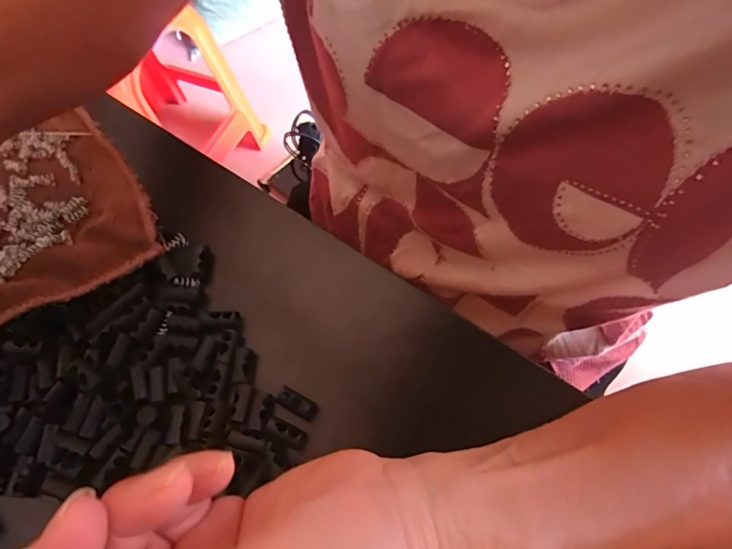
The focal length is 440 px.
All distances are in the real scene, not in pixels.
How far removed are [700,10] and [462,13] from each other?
8.5cm

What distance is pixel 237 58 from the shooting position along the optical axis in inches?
49.83

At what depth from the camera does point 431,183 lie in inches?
10.52

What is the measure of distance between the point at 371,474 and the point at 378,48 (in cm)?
19.2

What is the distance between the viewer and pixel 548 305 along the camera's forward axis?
28.6 centimetres

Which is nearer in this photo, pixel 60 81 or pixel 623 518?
pixel 623 518

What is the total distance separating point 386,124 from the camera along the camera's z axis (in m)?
0.251

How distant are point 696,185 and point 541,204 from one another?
0.202 ft

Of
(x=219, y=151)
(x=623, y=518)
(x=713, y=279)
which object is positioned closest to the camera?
(x=623, y=518)

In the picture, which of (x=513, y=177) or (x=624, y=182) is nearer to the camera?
(x=624, y=182)

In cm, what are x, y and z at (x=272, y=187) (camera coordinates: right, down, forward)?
(-17.8, -16.5, 85.7)

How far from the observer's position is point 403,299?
0.441m

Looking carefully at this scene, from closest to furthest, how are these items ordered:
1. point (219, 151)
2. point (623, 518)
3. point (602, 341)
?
point (623, 518) → point (602, 341) → point (219, 151)

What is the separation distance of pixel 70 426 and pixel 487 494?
19.8 cm

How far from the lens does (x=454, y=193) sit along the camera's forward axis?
259mm

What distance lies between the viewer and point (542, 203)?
0.219m

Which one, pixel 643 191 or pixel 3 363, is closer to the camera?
pixel 643 191

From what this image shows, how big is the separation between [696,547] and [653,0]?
179 millimetres

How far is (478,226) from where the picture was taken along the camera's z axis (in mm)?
268

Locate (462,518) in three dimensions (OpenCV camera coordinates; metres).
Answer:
(0.026, 0.067, 0.118)

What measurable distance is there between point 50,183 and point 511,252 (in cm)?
29.2

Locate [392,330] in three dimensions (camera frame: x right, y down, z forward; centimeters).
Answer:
(2.7, 5.7, 43.4)

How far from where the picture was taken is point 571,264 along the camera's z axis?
23.9cm
